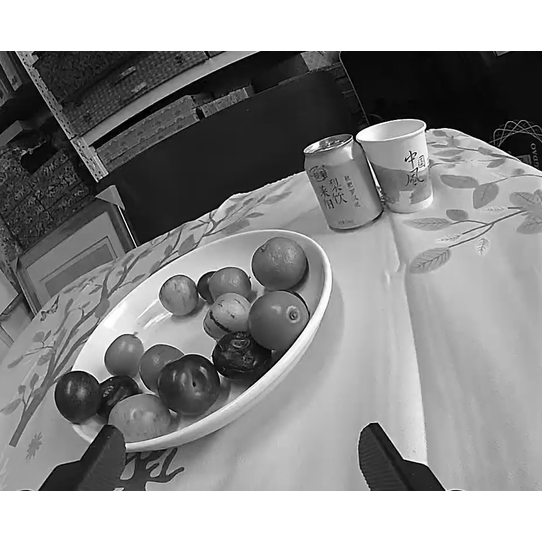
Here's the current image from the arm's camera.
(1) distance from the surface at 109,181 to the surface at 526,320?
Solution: About 1280 mm.
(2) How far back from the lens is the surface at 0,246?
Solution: About 1291 mm.
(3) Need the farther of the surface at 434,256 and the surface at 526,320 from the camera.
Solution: The surface at 434,256.
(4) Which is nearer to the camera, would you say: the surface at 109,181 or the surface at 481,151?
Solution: The surface at 481,151.
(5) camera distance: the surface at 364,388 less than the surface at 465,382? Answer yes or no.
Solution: No.
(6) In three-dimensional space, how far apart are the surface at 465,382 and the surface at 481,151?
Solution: About 350 mm.
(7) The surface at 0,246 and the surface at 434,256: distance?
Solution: About 1712 mm.
